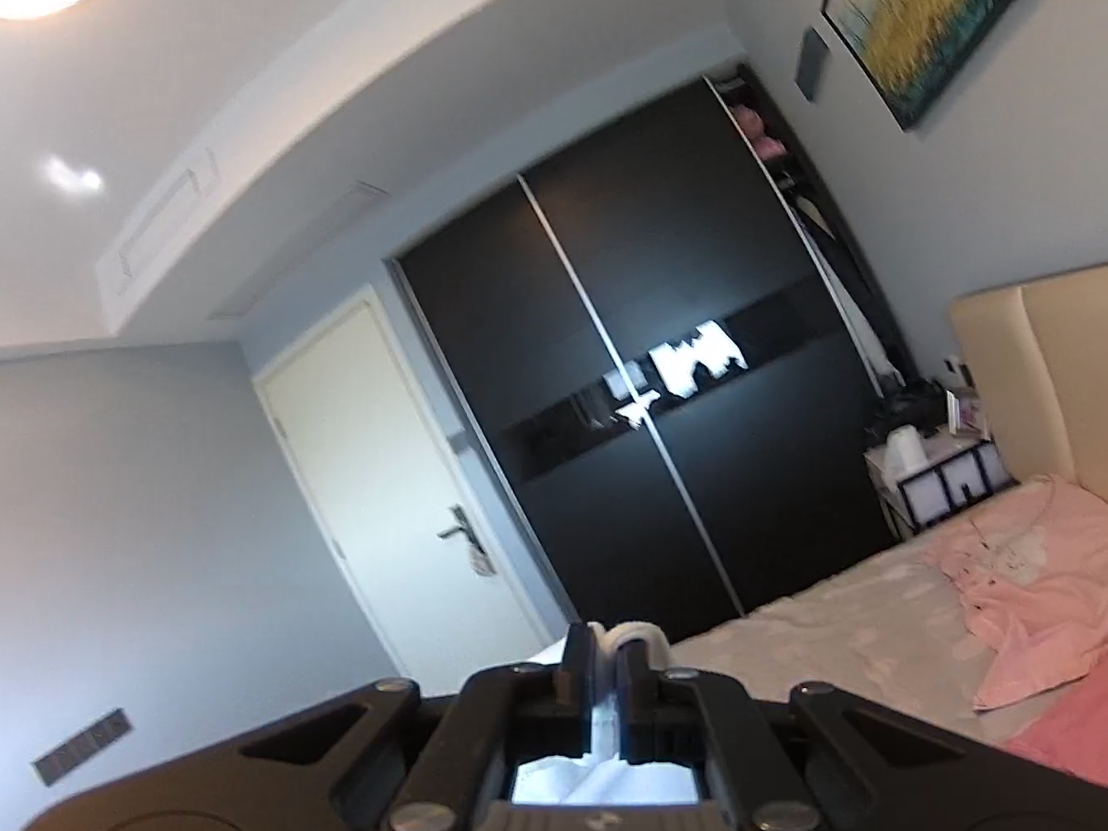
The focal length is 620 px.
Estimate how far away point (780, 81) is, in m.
2.00
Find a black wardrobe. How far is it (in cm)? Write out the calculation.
Position in the image: (647, 259)
Endpoints: (501, 466), (830, 291)
Span in the image = sqrt((830 - 501)^2 + (466 - 291)^2) = 373 px
Actual span: about 163.2 cm
Depth = focal length * actual span / span in the image = 620 * 163.2 / 373 = 271.3 cm
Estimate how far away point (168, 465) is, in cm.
217.6
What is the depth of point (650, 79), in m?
2.27
